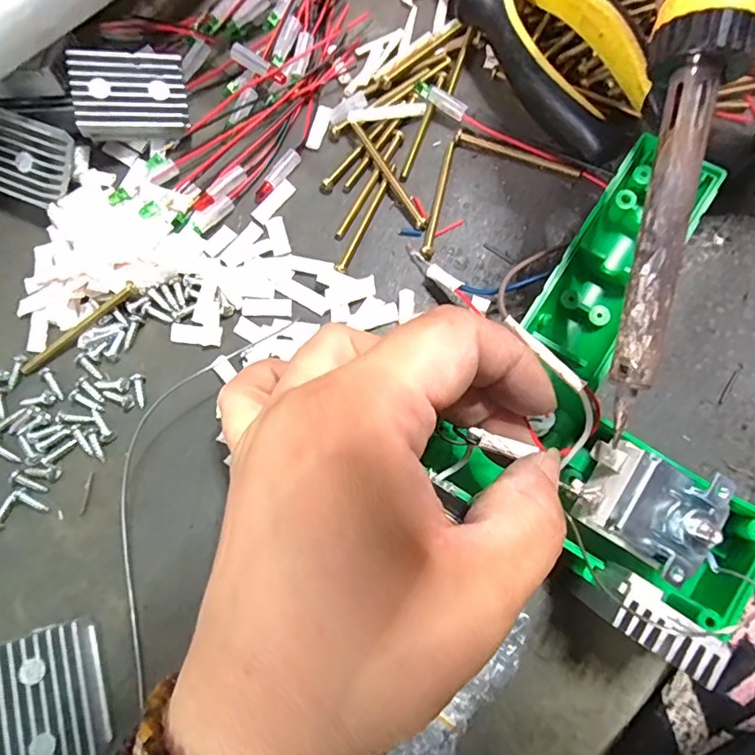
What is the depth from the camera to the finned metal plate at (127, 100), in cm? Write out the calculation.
Opposite edges: (70, 95), (187, 95)
Physical size across the view ≈ 5.1 cm
Apparent size = 187 - 70 = 117 px
Focal length ≈ 500 px
Depth = focal length × physical size / apparent size = 500 × 5.1 / 117 = 21.8 cm
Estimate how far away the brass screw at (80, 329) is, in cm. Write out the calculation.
Opposite edges: (22, 375), (137, 287)
Physical size across the view ≈ 5.9 cm
Apparent size = √((137 - 22)² + (375 - 287)²) = 145 px
Depth = focal length × physical size / apparent size = 500 × 5.9 / 145 = 20.3 cm
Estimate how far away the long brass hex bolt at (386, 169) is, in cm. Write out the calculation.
Opposite edges: (352, 122), (423, 229)
Physical size across the view ≈ 5.6 cm
Apparent size = √((423 - 352)² + (229 - 122)²) = 128 px
Depth = focal length × physical size / apparent size = 500 × 5.6 / 128 = 21.9 cm
